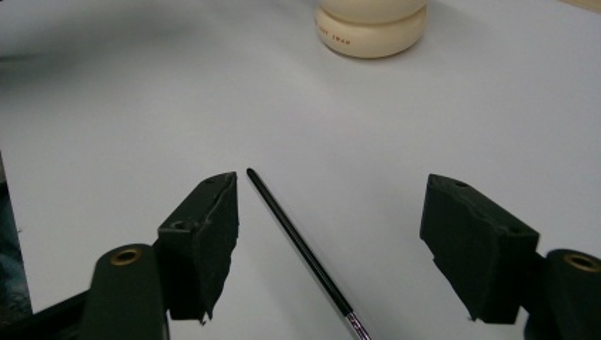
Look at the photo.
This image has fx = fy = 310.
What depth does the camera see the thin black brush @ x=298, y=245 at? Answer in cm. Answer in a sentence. From the viewpoint of this photo, the thin black brush @ x=298, y=245 is 18.2 centimetres away.
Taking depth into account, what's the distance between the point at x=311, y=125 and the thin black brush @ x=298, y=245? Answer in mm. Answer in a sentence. distance from the point at x=311, y=125 to the thin black brush @ x=298, y=245 is roughly 98 millimetres
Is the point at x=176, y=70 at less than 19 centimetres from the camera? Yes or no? No
